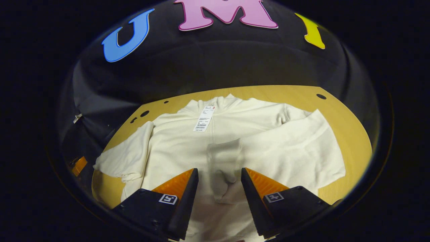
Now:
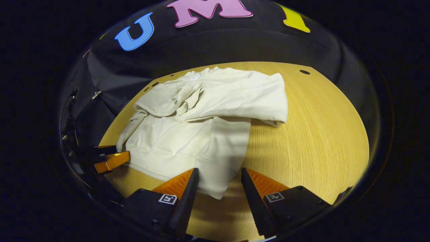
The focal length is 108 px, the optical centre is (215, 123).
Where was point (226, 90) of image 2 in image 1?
[276, 144]
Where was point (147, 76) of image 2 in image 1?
[135, 100]
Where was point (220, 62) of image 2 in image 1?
[229, 86]
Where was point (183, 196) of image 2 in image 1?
on the gripper
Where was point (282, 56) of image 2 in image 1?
[297, 78]
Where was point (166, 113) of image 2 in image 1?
hidden
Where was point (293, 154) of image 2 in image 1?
out of view
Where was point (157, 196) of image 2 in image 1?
on the gripper
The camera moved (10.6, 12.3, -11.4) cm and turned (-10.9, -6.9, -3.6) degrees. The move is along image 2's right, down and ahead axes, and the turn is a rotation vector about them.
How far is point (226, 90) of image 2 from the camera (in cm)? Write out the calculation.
Same point in image 1: (276, 144)
Lens distortion: too large to triangulate
Depth by eye ≈ 28.4 cm
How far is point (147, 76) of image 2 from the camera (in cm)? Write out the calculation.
Same point in image 1: (135, 100)
Lens distortion: too large to triangulate
Depth by eye ≈ 60.6 cm
